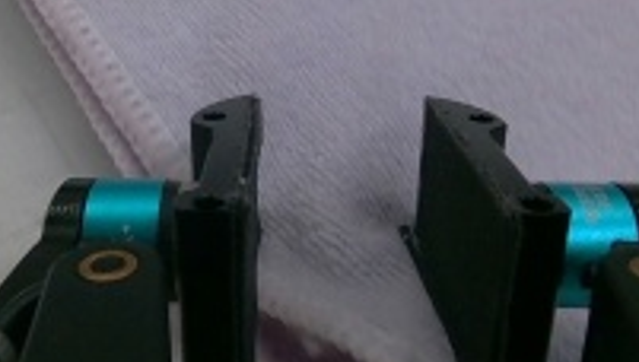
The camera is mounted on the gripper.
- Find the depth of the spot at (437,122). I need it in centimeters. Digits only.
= 9.1
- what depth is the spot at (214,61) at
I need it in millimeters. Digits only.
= 112
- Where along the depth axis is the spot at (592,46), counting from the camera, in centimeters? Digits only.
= 14.4
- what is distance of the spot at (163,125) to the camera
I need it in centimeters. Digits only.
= 9.7
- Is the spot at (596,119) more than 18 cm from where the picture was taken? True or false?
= false
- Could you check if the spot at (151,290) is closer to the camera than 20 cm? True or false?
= true
